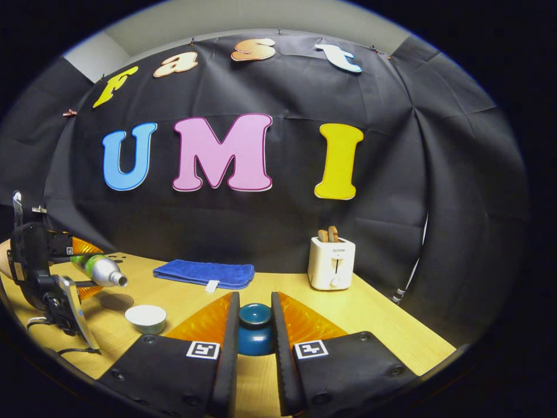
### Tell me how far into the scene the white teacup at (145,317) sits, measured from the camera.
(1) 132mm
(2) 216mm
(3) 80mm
2

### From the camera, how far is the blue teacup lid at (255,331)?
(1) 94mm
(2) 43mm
1

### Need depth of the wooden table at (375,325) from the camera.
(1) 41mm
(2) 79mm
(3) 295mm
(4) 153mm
3

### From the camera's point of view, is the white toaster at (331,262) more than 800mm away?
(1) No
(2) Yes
1

